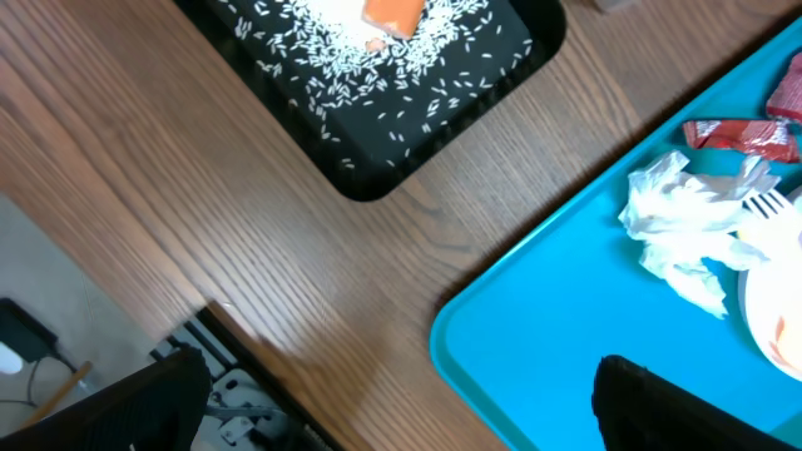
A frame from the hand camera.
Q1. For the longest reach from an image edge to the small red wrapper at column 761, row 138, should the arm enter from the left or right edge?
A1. Left

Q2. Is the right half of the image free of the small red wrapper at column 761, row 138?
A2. No

